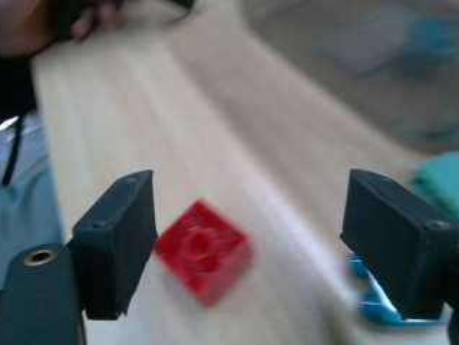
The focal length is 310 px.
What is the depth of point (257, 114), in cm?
19.7
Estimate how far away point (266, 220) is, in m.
0.153
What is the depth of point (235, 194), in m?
0.165
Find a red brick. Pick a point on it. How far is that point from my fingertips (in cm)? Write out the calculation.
Where the fingertips would meet: at (248, 190), depth ≈ 11.2 cm
Red brick: at (204, 249), depth ≈ 13.6 cm
Ahead = object depth − fingertip depth = 13.6 − 11.2 = 2.4 cm
Right of the fingertips ≈ -1.7 cm
Down from the fingertips ≈ 2.7 cm
Straight-line distance = √(ahead² + right² + down²) = √(2.4² + (-1.7)² + 2.7²) = 4.0 cm
